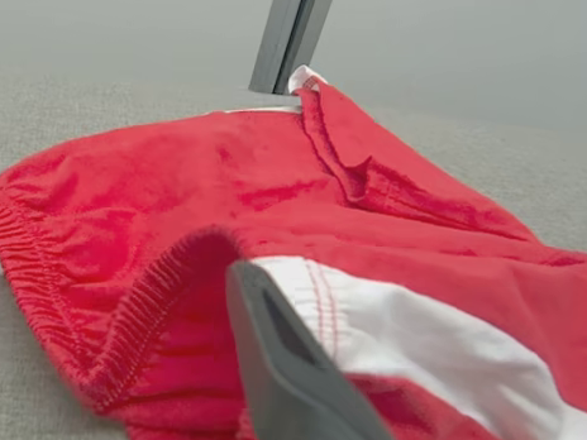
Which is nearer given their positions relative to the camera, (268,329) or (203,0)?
(268,329)

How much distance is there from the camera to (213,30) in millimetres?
684

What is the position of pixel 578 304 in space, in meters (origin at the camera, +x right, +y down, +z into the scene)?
(0.090, 0.027, 0.225)

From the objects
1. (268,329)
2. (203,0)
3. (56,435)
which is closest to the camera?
(268,329)

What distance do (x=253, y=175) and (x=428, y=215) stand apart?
82mm

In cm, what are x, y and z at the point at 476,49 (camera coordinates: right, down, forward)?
(20.3, -19.5, 78.2)

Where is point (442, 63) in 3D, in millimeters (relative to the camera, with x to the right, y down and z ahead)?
(166, -181, 782)

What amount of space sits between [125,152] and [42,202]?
1.81 inches

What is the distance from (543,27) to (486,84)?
0.267 feet

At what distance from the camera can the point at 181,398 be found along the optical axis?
17.3cm

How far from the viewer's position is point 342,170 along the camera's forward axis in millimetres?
308

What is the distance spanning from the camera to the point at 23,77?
35.4cm

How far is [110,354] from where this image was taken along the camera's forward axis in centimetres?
16.0

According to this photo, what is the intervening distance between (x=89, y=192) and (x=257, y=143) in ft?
0.331

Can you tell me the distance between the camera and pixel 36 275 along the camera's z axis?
18.2 centimetres

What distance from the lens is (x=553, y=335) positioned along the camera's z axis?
21.7 centimetres

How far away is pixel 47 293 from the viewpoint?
0.590 feet

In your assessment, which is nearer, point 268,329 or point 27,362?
point 268,329

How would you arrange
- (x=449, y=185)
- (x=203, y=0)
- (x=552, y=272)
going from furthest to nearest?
(x=203, y=0), (x=449, y=185), (x=552, y=272)

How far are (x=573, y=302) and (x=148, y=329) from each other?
0.140 m

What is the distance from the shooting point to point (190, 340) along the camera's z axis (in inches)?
6.65

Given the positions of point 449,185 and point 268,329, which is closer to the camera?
point 268,329
